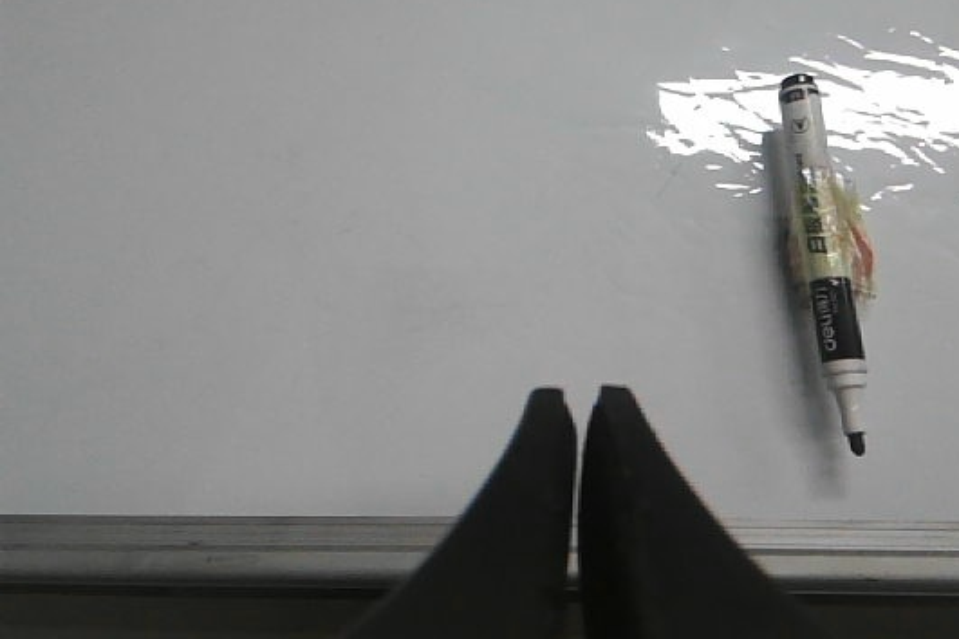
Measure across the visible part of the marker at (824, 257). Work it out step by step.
Real size ~ 13.5 cm
Opposite edges: (794, 76), (858, 456)
Size in pixels = sqrt((858 - 794)**2 + (456 - 76)**2) = 385 px
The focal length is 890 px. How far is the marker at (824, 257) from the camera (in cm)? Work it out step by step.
Distance = focal length * real size / size in pixels = 890 * 13.5 / 385 = 31.2 cm
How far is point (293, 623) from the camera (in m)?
0.290
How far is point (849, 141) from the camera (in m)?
0.346
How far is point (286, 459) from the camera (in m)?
0.297
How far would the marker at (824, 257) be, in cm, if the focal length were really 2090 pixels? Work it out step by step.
Distance = focal length * real size / size in pixels = 2090 * 13.5 / 385 = 73.3 cm
